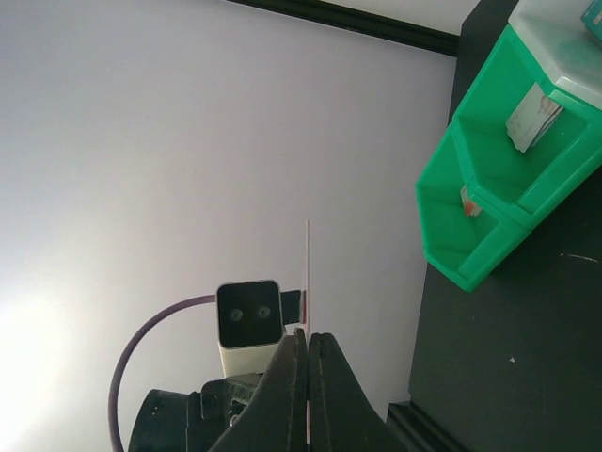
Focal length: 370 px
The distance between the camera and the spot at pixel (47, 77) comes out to 69 centimeters.
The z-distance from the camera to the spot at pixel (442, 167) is 52 centimeters.
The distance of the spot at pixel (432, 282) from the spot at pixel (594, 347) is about 32 centimeters.
